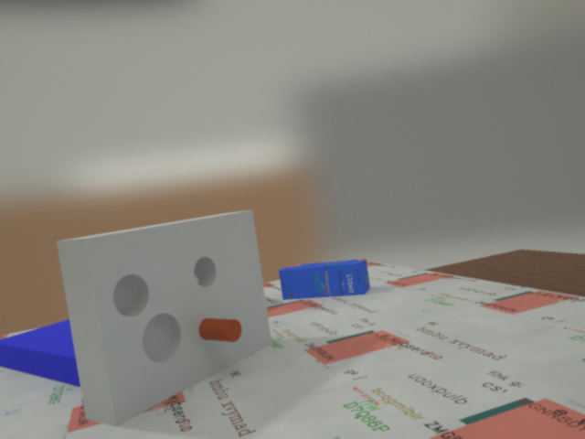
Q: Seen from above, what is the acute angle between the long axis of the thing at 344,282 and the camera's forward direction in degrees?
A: 70
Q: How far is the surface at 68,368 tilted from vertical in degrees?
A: 0
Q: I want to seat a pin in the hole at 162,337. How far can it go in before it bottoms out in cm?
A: 1.0
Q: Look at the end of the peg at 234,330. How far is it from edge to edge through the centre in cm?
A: 1.7
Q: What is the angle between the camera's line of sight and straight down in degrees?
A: 87
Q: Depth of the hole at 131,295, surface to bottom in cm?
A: 1.3
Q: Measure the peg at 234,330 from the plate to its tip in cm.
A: 2.9
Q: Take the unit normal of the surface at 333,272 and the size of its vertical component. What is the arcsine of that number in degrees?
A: 0
